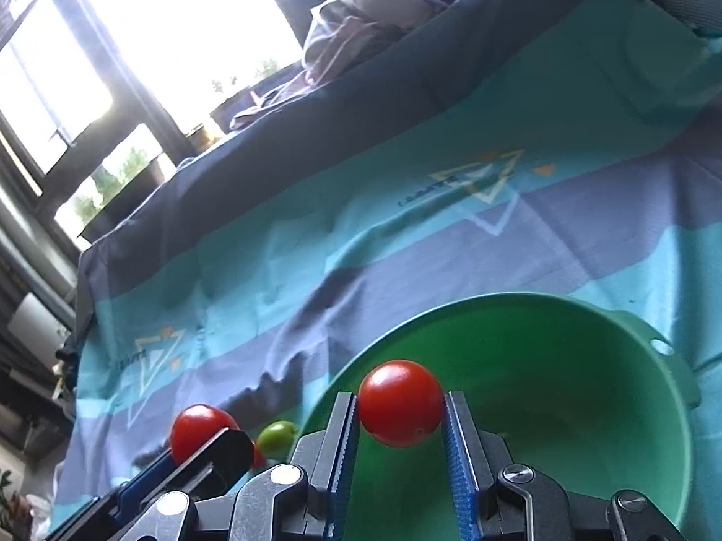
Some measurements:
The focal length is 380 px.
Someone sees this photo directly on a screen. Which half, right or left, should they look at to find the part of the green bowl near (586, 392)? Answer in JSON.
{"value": "right"}

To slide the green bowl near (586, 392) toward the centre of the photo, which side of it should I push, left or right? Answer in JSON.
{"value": "right"}

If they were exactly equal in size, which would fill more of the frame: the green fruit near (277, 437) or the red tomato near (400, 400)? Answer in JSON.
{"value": "the red tomato"}

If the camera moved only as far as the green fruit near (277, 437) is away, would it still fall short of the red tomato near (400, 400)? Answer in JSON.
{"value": "no"}

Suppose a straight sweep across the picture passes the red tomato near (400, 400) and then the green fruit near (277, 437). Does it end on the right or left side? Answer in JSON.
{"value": "left"}

